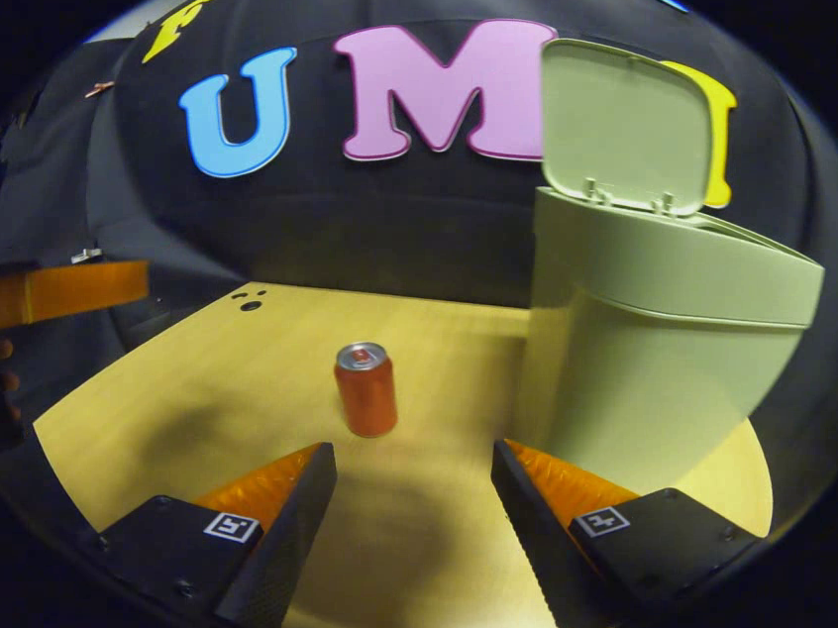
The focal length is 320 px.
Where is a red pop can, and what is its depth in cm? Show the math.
Pixel: (366, 389)
Edges: (339, 393), (394, 387)
Span in pixels = √((394 - 339)² + (393 - 387)²) = 55 px
True span ≈ 6.1 cm
Distance = focal length · true span / span in pixels = 320 · 6.1 / 55 = 35.5 cm
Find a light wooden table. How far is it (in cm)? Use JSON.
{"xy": [220, 373], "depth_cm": 47.3}
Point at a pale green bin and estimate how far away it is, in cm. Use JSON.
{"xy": [666, 363], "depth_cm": 12.3}
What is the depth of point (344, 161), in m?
0.501
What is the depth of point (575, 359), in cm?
16.2
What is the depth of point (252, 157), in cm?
50.2
